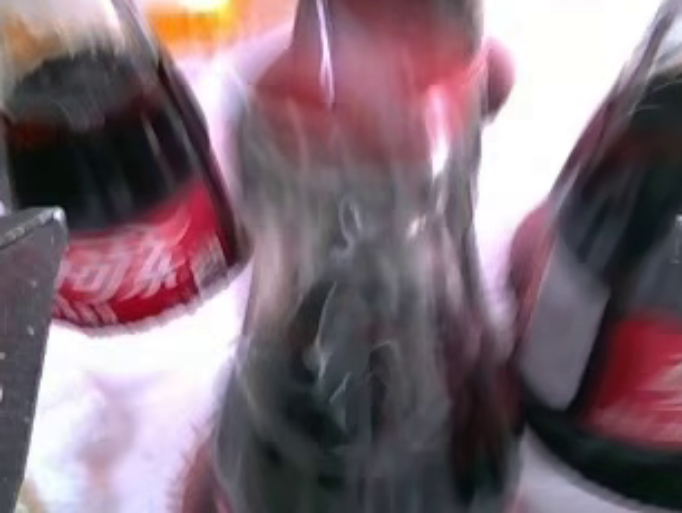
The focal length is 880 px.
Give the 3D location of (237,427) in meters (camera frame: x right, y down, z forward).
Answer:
(-0.016, 0.026, 0.140)

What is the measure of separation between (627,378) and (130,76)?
0.369 ft

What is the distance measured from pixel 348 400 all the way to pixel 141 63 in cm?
9.1

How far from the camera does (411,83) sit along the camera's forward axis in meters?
0.10

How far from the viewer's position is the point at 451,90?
0.330 feet

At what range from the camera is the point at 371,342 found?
0.12 m

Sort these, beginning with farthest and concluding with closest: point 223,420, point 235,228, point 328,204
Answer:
1. point 235,228
2. point 223,420
3. point 328,204

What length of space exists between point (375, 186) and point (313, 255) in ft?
0.05

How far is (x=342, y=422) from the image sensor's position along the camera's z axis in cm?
12.5

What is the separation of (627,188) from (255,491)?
0.08m

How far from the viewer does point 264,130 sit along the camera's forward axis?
0.334 ft

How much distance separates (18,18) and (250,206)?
81 mm

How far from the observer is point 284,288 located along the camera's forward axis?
11.8cm

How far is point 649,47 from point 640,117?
12 millimetres

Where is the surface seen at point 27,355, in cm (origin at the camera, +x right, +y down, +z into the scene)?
(-3.1, 1.0, 8.6)

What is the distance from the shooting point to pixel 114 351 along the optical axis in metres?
0.18

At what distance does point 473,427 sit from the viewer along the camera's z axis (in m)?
0.13

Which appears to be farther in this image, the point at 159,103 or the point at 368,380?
the point at 159,103

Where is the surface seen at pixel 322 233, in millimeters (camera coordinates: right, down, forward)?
(-2, -3, 108)

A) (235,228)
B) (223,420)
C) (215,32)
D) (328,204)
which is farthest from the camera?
(215,32)

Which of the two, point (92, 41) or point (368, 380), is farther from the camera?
point (92, 41)

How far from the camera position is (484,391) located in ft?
0.43
